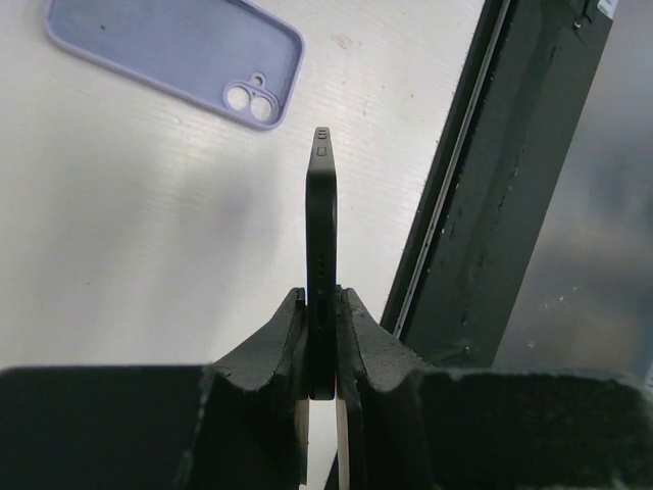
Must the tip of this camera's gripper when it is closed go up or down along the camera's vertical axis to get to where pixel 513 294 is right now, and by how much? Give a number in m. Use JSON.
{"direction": "down", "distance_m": 0.031}

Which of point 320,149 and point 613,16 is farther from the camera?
point 613,16

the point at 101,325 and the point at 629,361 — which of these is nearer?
the point at 101,325

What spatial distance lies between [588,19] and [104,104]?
0.46 m

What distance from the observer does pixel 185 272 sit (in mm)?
290

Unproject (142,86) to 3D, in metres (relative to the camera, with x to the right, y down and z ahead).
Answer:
(-0.120, -0.106, 0.258)

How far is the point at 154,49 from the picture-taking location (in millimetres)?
255

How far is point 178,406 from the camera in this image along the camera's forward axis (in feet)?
0.11

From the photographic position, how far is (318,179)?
0.325 feet

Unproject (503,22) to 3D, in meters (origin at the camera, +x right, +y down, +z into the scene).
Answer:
(0.165, -0.211, 0.369)

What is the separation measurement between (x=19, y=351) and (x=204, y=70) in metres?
0.22

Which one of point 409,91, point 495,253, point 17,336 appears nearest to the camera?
point 17,336

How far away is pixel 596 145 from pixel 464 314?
9.63 inches

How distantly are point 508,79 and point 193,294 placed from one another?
345 mm

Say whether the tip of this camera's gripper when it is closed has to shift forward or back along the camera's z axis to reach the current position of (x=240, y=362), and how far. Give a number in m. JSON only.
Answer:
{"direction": "back", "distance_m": 0.070}

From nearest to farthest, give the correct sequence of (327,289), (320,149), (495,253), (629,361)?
(327,289), (320,149), (495,253), (629,361)

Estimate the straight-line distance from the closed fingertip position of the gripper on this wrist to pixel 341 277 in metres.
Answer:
0.19

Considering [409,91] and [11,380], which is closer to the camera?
[11,380]

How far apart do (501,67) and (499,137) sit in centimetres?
6.3

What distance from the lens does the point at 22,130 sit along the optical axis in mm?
237

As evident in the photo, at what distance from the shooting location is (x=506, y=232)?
0.41 meters

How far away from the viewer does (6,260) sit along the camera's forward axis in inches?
9.69

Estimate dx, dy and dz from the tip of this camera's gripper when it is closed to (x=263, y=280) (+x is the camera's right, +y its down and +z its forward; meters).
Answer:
(-0.050, 0.007, 0.166)

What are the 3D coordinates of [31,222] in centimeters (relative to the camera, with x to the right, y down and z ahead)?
(-18.5, -1.7, 24.7)

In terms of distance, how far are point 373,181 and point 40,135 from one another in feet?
0.77

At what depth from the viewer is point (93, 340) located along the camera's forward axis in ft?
0.90

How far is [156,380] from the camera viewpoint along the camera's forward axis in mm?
34
